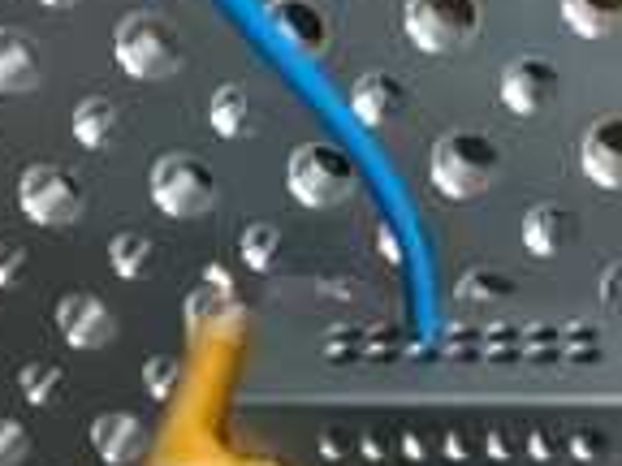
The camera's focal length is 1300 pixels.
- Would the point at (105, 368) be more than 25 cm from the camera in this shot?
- No
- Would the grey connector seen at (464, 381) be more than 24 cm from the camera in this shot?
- No
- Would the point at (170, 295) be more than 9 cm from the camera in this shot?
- Yes
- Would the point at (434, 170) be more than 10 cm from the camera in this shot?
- Yes
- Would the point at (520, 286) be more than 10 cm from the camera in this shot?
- Yes
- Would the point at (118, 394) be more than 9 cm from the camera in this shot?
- Yes
